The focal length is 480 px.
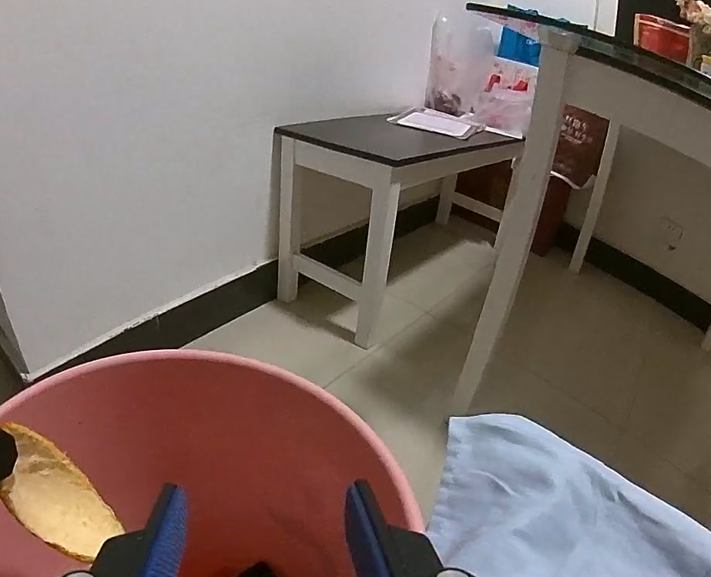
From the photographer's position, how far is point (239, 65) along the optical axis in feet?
2.80

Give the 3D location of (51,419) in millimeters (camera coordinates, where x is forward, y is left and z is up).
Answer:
(204, 158, -64)

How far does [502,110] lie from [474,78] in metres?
0.24

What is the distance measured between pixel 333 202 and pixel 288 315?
1.176 feet

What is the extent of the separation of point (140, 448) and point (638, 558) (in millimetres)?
290

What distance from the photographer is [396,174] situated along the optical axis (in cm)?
88.2

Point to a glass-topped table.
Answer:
(696, 85)

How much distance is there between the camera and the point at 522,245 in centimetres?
70.8

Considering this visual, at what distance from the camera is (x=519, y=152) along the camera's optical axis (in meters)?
1.39

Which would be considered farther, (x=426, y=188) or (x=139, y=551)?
(x=426, y=188)

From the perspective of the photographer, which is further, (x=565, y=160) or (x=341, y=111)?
(x=565, y=160)

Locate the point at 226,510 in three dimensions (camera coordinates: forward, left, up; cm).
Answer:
(27.0, 8.0, -14.1)

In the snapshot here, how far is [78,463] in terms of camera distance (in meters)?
0.22

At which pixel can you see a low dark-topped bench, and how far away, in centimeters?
[388, 143], 96.6 centimeters

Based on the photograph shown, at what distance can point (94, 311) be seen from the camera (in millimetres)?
792

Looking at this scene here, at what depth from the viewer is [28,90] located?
53.9 centimetres

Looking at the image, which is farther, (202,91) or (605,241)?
(605,241)

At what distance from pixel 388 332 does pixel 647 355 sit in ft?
2.78

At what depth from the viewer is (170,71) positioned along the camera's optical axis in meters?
0.73
